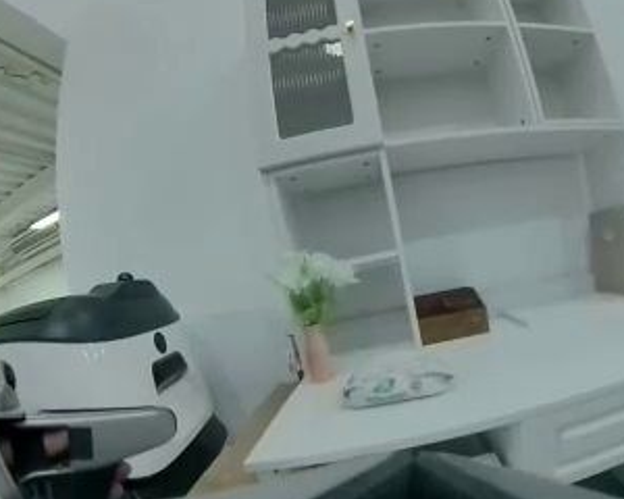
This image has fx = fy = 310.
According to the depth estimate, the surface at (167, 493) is 56.1 centimetres from the camera.
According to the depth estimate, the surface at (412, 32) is 72.9 centimetres from the camera.
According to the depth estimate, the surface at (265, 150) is 76.4 centimetres from the camera.
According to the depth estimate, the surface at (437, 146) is 73.2 centimetres from the camera.
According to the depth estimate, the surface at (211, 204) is 108.1 centimetres from the camera.
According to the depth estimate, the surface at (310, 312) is 66.1 centimetres from the camera.
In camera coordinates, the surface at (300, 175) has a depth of 79.6 centimetres.
